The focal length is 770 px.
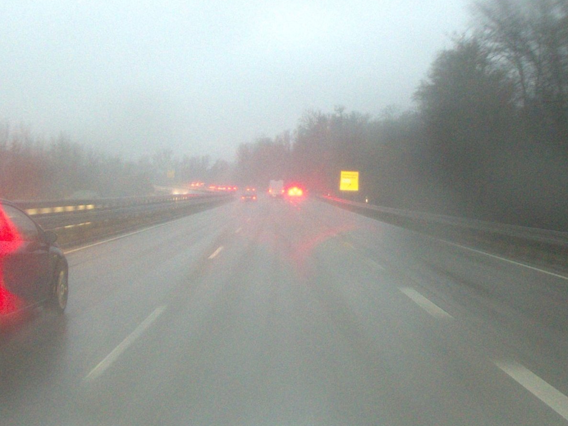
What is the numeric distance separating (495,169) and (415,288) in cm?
2616

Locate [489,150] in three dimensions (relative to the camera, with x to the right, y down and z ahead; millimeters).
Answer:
(9964, -2879, 37311)

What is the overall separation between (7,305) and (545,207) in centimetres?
2743

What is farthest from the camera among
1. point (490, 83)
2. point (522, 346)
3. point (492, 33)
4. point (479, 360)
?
point (490, 83)

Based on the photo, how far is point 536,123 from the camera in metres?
29.2

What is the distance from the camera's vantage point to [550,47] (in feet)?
77.7

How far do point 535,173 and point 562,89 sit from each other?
10.5 feet

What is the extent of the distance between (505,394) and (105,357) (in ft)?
11.8

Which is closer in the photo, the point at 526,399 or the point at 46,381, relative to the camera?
the point at 526,399

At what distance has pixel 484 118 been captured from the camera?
3711cm

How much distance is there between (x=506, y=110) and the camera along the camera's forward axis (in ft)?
98.5

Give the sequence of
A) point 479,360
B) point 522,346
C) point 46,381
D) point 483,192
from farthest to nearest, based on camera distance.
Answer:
point 483,192 > point 522,346 > point 479,360 > point 46,381

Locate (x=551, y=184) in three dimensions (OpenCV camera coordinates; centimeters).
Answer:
(1015, -102, 2912)

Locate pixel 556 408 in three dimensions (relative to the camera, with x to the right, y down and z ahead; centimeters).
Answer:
(207, 142, 589)

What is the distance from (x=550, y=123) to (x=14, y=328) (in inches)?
983

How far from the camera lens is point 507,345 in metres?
8.09

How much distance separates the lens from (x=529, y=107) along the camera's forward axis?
94.1ft

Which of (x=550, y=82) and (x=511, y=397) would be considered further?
(x=550, y=82)

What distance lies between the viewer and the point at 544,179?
2953 centimetres

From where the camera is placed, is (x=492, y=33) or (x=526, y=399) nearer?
(x=526, y=399)

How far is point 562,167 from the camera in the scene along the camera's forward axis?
1123 inches

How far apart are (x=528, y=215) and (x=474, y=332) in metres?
25.6

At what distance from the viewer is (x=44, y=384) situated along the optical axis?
6212 millimetres
